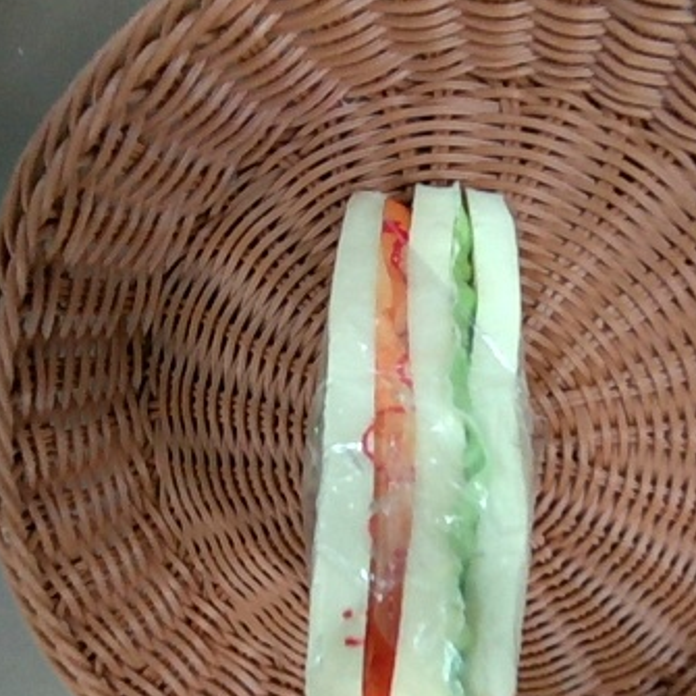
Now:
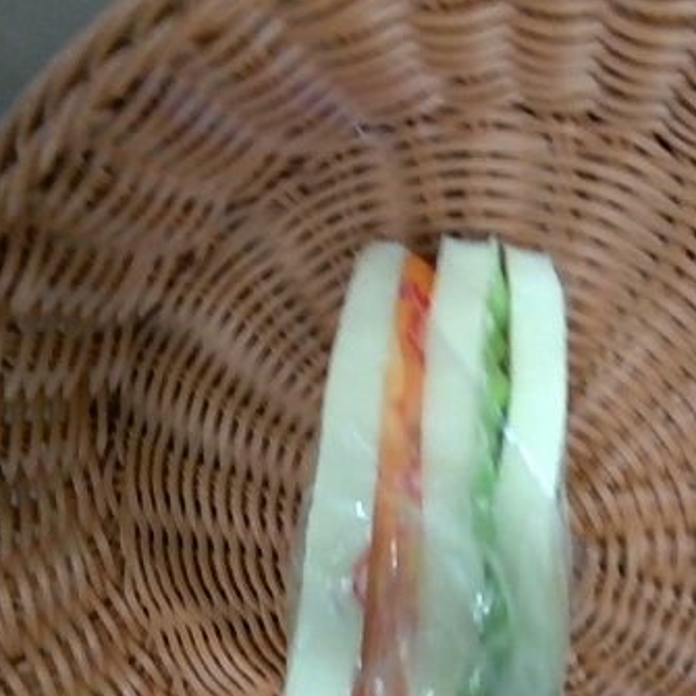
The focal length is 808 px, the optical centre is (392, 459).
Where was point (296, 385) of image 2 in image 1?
[298, 317]
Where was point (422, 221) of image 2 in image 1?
[397, 173]
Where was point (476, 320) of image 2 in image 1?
[447, 247]
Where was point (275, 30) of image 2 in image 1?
[272, 21]
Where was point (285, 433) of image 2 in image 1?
[292, 359]
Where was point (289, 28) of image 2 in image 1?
[283, 19]
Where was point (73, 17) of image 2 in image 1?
[102, 19]
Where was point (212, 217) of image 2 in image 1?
[224, 180]
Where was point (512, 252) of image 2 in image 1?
[472, 194]
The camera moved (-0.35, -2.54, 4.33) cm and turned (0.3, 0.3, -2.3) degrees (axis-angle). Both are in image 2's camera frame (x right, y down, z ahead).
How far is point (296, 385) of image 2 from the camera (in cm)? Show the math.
Match in image 1: (298, 317)
Lens distortion: small
Without the rotation = (298, 317) rotated by (-0.3, -0.3, 2.3) degrees = (299, 318)
Shift in y = 318 - 385 = -67 px
Pixels from centre = 318 - 459 = -141 px
Depth = (focal length × move down - pixels from centre × move ahead) / shift = (808 × (-2.54) - (-141) × 4.33) / (-67) = (-2052.32 - (-610.53)) / (-67) = -1441.79 / (-67) = 21.5 cm
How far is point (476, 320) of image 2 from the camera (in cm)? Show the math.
Match in image 1: (447, 247)
Lens distortion: small
Without the rotation = (447, 247) rotated by (-0.3, -0.3, 2.3) degrees = (451, 254)
Shift in y = 254 - 320 = -66 px
Pixels from centre = 254 - 459 = -205 px
Depth = (focal length × move down - pixels from centre × move ahead) / shift = (808 × (-2.54) - (-205) × 4.33) / (-66) = (-2052.32 - (-887.65)) / (-66) = -1164.67 / (-66) = 17.6 cm
